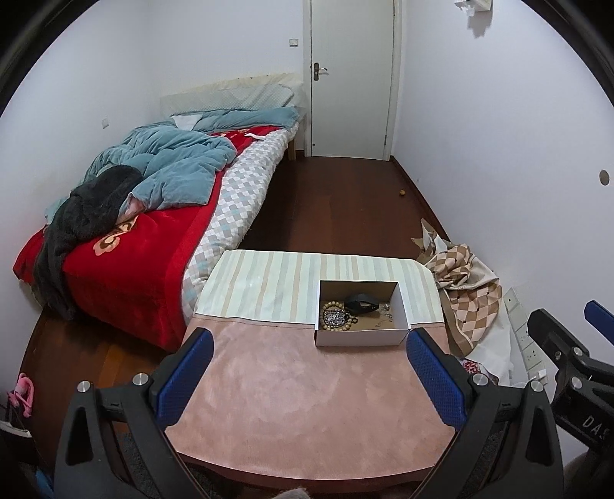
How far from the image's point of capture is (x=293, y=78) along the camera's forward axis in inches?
67.86

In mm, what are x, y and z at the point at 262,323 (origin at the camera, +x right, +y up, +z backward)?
(-100, -138, -497)

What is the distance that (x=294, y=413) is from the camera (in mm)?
359

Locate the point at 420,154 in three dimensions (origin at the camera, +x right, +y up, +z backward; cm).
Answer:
(91.2, 86.5, -162.7)

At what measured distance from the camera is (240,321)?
499 mm

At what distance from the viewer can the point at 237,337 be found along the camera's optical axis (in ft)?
1.54

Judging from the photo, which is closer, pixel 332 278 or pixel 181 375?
pixel 181 375

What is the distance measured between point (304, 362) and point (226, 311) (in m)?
0.22

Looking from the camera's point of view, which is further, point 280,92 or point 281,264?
point 280,92

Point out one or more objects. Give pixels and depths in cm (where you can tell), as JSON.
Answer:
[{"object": "striped cloth", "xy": [269, 280], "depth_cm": 58.4}, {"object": "table", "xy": [269, 403], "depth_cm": 37.2}, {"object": "wooden bead bracelet", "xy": [333, 317]}, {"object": "shallow cardboard box", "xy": [361, 338], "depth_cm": 42.6}]

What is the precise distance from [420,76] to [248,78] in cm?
156.1

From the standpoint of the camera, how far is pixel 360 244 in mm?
1376

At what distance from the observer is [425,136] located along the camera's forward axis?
146.9 cm

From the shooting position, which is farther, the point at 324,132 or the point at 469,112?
the point at 324,132

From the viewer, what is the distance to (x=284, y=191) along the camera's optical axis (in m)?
1.81

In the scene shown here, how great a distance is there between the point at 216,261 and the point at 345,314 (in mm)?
384

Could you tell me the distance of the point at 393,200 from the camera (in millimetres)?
1755

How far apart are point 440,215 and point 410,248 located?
364 millimetres
